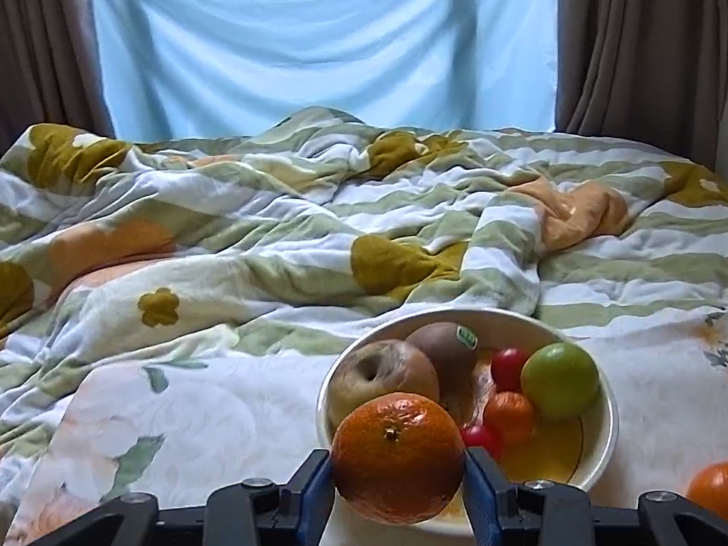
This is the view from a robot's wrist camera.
- Determine whether the orange at x=397, y=449 is narrower than 2 centimeters.
- No.
- What depth would a depth sensor at the camera report for the orange at x=397, y=449? Round it.
- Approximately 13 centimeters.
